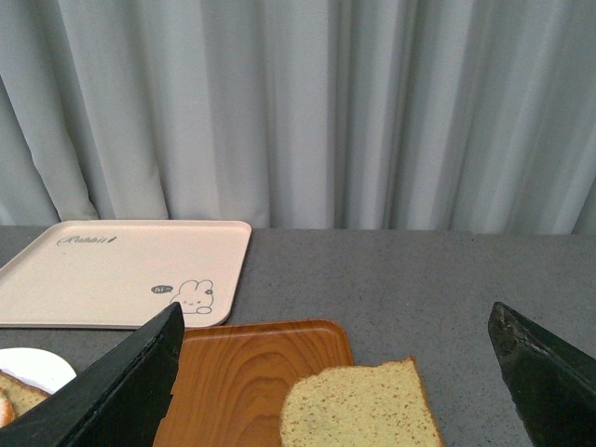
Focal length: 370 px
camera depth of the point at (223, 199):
672 millimeters
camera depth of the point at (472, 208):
699 millimeters
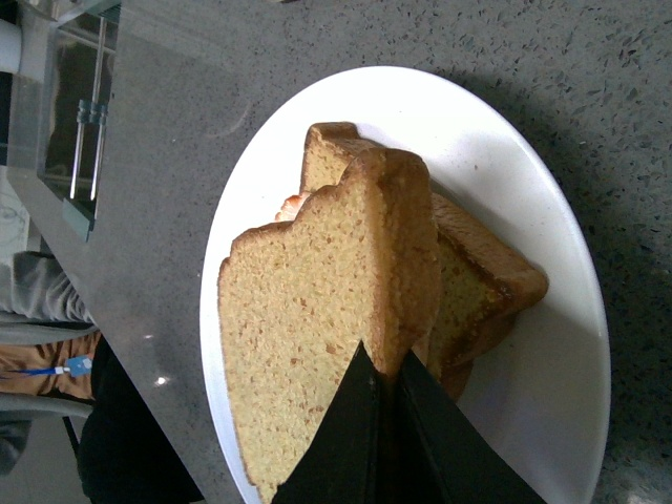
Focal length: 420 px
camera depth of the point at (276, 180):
222 millimeters
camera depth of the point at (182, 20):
394 millimeters
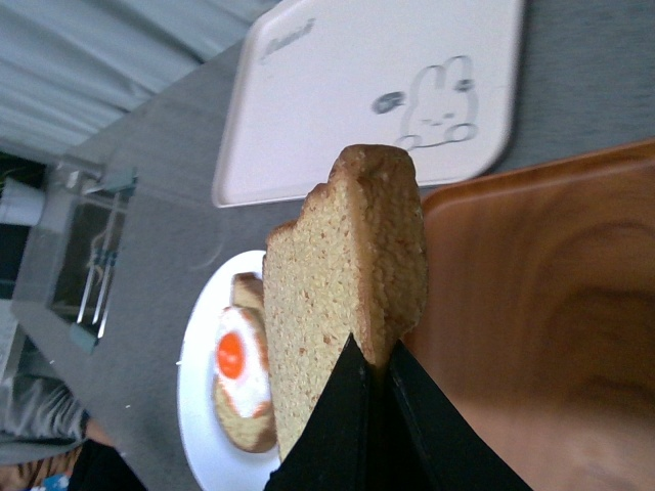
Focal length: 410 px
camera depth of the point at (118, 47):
663 millimeters
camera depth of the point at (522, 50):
263 millimeters
